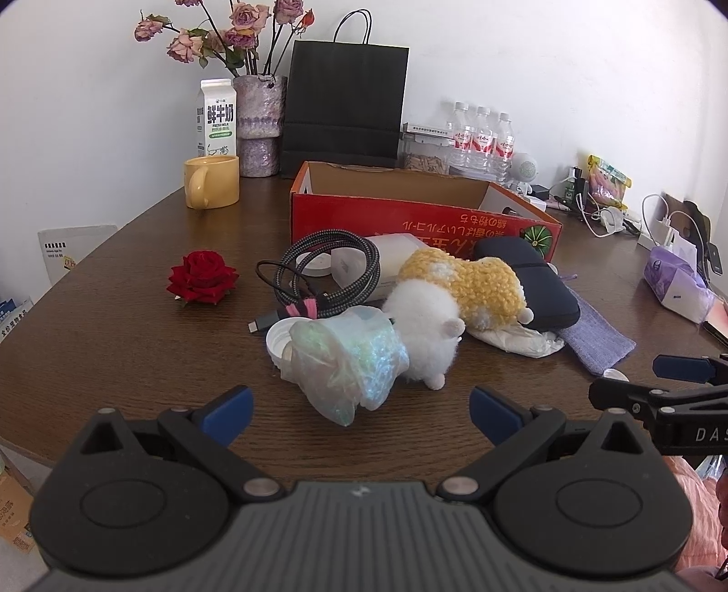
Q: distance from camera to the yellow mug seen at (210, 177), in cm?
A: 46.9cm
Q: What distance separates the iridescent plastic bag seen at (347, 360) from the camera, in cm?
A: 16.3cm
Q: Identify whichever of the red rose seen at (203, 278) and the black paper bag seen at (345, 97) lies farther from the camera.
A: The black paper bag
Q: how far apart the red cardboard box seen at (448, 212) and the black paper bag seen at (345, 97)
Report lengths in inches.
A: 18.4in
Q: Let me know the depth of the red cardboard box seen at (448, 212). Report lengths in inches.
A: 13.7in
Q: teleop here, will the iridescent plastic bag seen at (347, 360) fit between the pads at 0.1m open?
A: Yep
